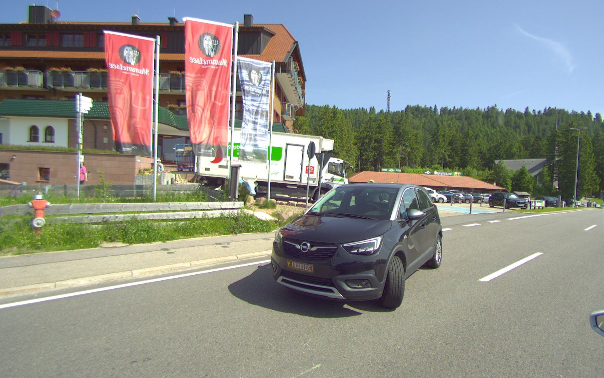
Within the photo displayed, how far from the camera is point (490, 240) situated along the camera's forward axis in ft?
30.8

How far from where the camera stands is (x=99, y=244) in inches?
263

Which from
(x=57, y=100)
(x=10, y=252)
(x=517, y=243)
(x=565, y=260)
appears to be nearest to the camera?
(x=10, y=252)

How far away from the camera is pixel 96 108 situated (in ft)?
74.7

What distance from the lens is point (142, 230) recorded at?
7373 mm

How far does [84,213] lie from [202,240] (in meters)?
2.69

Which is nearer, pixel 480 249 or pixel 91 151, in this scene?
pixel 480 249

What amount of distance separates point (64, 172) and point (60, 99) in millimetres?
6819

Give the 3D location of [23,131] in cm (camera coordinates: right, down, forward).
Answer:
(-2159, -438, 2384)

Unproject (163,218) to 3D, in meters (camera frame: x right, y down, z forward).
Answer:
(-3.83, 0.70, 8.40)

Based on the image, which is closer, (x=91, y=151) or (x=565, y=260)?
(x=565, y=260)

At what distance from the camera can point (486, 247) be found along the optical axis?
8.03m

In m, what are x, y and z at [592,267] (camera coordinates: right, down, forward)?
(5.87, 1.48, 6.31)

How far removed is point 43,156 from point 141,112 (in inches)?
581

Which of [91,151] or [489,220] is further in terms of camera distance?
[91,151]

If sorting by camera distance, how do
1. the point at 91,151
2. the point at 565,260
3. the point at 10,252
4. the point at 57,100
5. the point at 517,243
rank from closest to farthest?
the point at 10,252 < the point at 565,260 < the point at 517,243 < the point at 91,151 < the point at 57,100

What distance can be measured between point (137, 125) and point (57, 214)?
4.41 metres

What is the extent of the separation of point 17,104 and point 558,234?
3382 cm

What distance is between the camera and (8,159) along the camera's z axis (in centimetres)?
2052

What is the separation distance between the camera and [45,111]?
75.1 ft

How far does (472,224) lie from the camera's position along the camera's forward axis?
42.6ft

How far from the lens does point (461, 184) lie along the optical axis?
7778 centimetres

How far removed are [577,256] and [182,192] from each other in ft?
37.2
